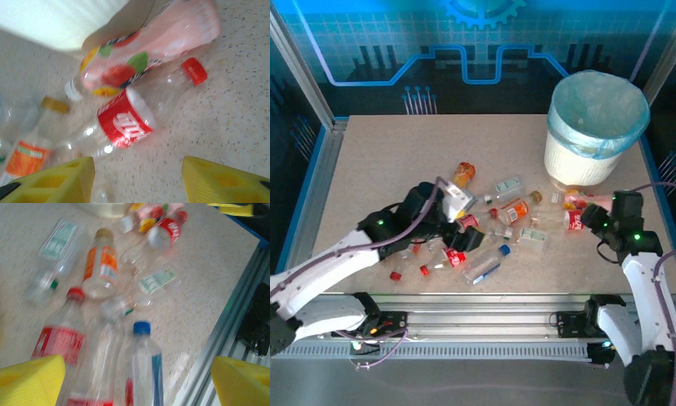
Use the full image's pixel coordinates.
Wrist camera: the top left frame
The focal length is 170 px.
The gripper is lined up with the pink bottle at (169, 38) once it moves 0.033m to the right and 0.057m up.
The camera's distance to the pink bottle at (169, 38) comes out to 0.172m.
